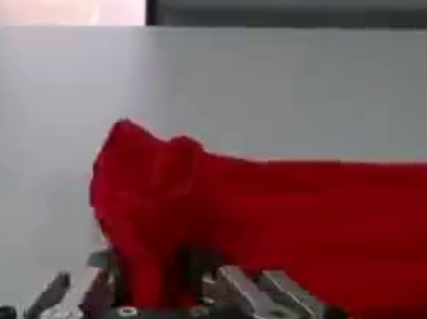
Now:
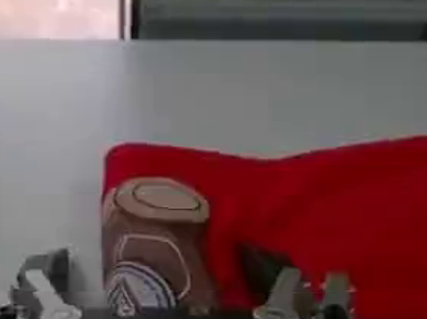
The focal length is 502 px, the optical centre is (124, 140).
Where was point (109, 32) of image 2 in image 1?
[138, 19]
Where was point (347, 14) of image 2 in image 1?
[373, 2]
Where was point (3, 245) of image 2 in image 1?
out of view
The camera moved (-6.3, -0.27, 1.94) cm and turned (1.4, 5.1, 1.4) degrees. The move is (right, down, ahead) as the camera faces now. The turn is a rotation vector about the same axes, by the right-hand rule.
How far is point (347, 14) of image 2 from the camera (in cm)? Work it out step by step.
Match in image 1: (373, 2)
Lens distortion: small
With the camera's turn undone = (373, 2) rotated by (-1.4, -5.1, -1.4) degrees = (315, 15)
Parallax in x = 315 - 347 = -32 px
Pixels from centre = 315 - 124 = 191 px
Depth = (focal length × move right - pixels from centre × move ahead) / parallax = (502 × (-6.3) - 191 × 1.94) / (-32) = (-3162.6 - 370.54) / (-32) = -3533.14 / (-32) = 110.4 cm
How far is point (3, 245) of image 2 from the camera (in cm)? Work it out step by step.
Match in image 1: out of view, so can't triangulate
Depth by eye ≈ 24.1 cm
